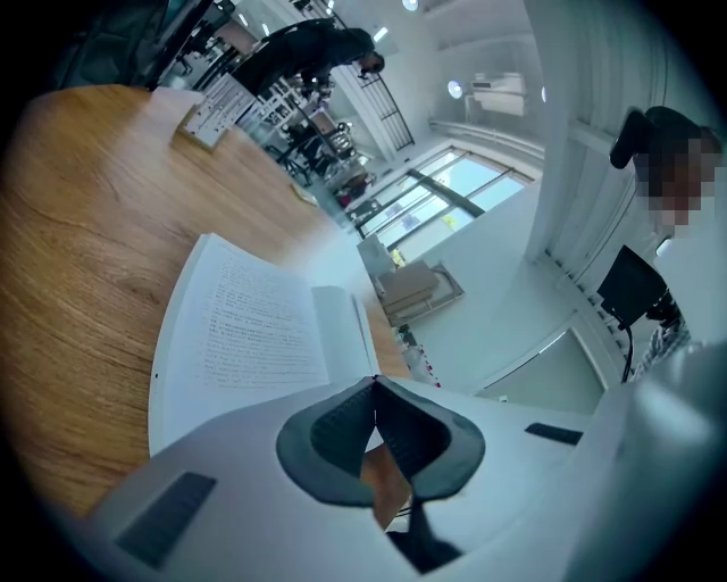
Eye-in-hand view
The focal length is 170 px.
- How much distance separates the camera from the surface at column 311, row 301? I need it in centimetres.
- 29.3 cm
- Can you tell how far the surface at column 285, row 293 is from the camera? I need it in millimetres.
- 241 mm
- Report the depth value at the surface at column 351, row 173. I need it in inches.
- 184.2 in
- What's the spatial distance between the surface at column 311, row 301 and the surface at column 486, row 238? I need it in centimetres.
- 330.5 cm
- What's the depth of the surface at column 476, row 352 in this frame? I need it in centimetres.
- 206.8 cm
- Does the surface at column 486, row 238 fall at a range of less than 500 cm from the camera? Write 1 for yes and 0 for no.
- 1
